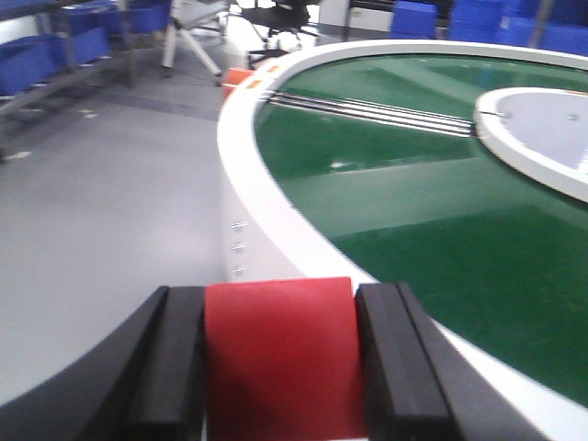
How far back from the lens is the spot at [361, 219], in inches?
27.2
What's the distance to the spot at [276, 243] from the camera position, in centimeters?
56.1
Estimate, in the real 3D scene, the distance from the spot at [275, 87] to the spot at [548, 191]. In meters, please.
0.653
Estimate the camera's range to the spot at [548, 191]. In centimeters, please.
81.6
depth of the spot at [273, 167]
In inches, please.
32.0
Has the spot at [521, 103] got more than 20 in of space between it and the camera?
Yep
